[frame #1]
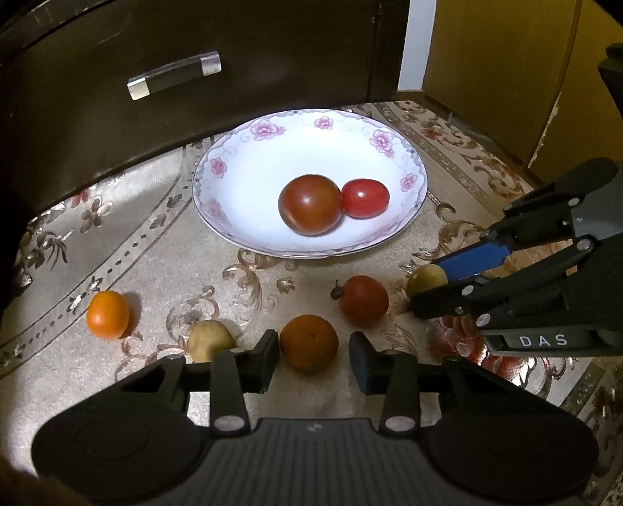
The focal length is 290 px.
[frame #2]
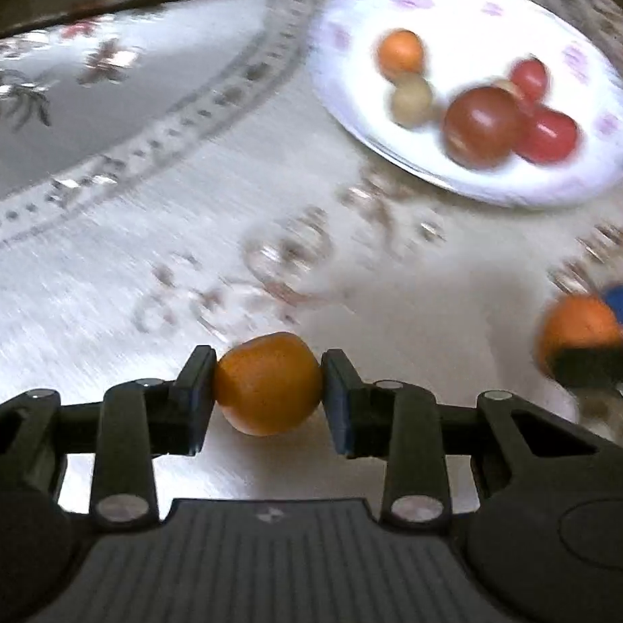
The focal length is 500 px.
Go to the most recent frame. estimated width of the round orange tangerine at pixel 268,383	0.031 metres.
